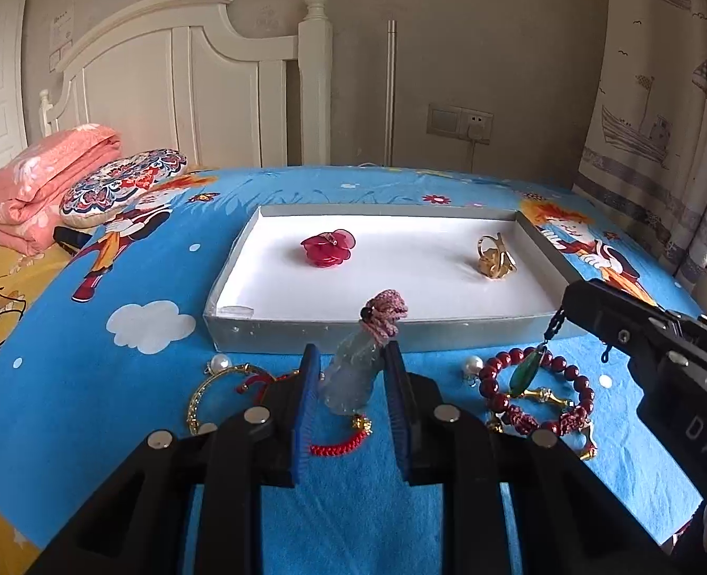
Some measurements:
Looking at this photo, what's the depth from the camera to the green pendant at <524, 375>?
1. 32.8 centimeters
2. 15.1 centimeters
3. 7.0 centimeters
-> 2
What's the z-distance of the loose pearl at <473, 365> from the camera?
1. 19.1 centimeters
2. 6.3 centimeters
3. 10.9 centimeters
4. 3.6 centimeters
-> 1
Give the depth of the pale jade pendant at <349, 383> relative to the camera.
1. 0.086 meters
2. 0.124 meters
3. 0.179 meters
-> 2
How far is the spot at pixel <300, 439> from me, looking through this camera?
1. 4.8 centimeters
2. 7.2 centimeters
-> 2
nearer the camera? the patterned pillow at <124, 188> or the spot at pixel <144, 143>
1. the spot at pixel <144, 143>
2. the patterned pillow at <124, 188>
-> 2
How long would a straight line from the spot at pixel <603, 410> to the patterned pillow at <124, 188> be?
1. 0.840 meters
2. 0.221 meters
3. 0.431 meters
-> 1
